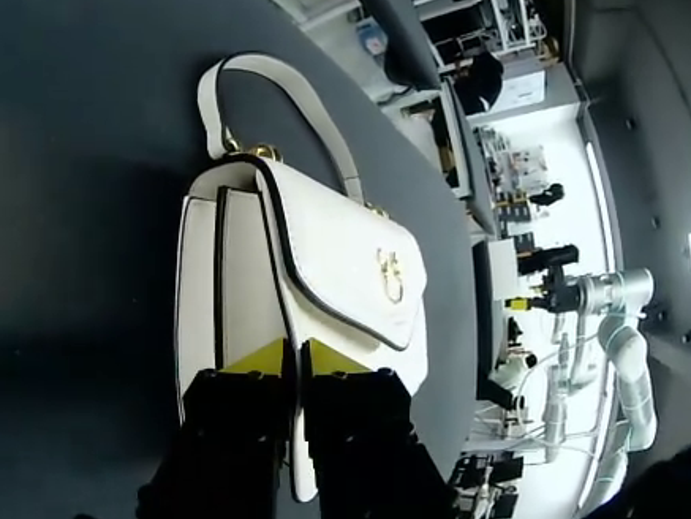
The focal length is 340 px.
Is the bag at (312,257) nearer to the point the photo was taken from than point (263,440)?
No.
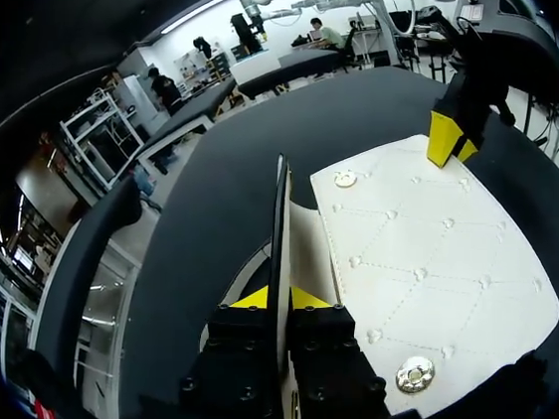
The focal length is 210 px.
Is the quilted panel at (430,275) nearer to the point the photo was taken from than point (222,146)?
Yes.
